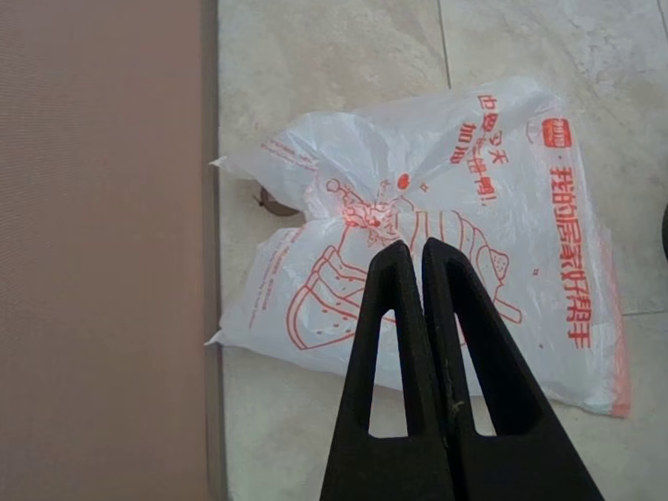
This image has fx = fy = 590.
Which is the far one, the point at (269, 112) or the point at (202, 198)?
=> point at (269, 112)
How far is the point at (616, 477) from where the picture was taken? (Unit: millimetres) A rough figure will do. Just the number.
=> 621
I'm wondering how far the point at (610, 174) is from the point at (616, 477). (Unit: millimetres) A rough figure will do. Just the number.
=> 376
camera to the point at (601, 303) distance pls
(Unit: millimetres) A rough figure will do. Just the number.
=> 649
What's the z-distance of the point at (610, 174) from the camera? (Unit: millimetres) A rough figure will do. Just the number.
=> 751
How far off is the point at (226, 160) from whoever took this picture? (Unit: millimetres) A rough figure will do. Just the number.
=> 643
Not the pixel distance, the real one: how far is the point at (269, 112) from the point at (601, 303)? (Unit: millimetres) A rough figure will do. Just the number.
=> 480
